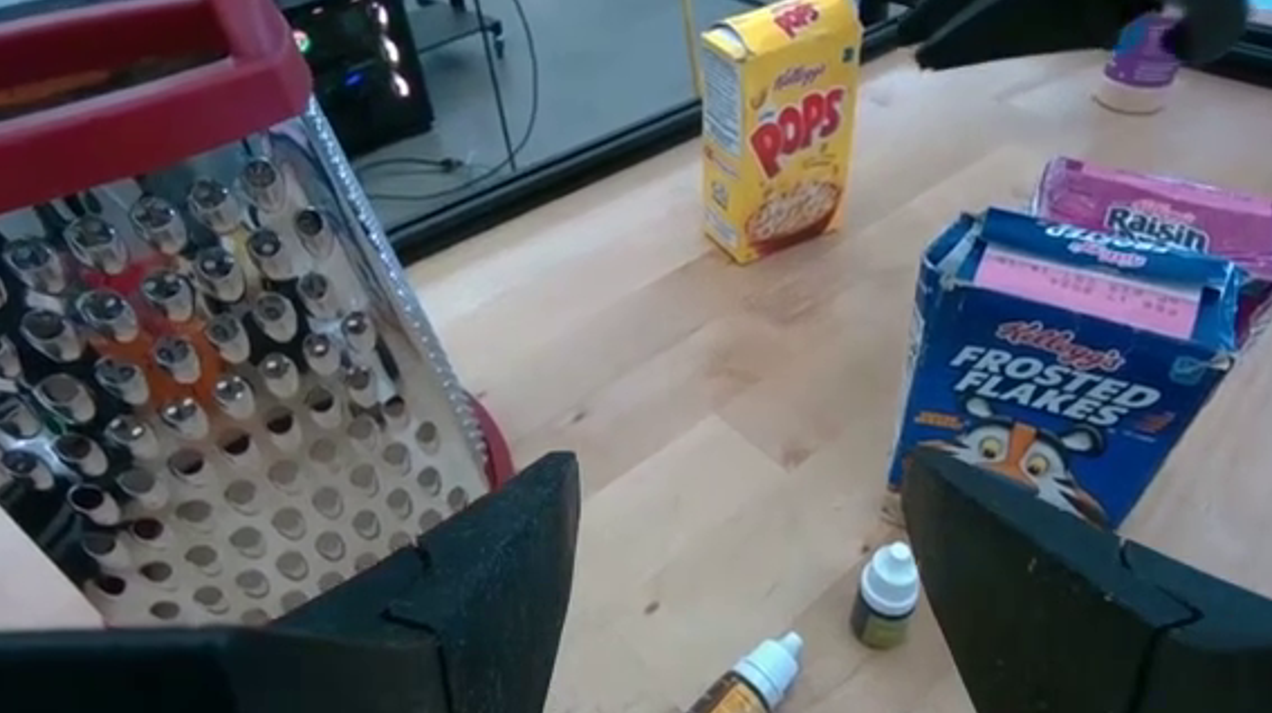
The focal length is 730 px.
Could you tell me whether the small bottle seen at (x=885, y=599) would fit into a gap 0.29 inches wide?

no

What depth would a depth sensor at the camera report for the pink carton seen at (x=1190, y=216)?

8.6 inches

Identify the one closer to the camera: the small bottle seen at (x=885, y=599) or the blue carton seen at (x=1075, y=319).

the blue carton

